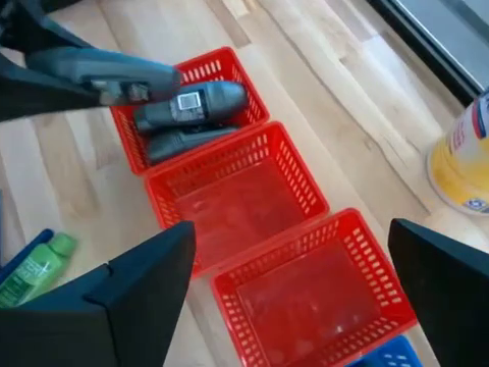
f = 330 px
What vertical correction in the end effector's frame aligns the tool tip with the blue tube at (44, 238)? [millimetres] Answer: 127 down
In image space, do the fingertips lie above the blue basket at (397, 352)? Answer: Yep.
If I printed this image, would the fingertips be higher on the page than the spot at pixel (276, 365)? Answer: Yep.
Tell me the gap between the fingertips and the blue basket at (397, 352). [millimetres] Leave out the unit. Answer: 241
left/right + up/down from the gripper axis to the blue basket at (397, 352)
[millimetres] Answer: 102 to the right, then 182 down
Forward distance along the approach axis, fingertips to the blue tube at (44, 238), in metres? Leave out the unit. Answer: 0.217
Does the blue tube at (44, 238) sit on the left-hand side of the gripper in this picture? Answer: Yep.
